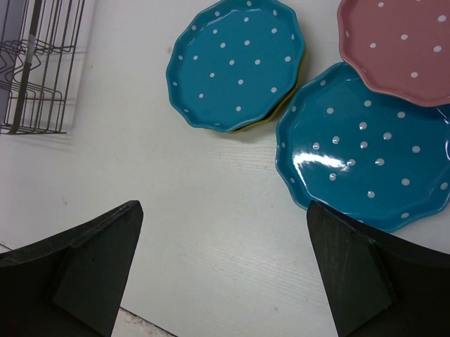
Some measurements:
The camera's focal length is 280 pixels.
> Would the teal plate @ [364, 152] mostly fit inside a crop of the image's right half?
yes
> If the camera turned away from the pink plate @ [394, 41] by mistake, from which edge of the view would the pink plate @ [394, 41] leave, left or right?
right
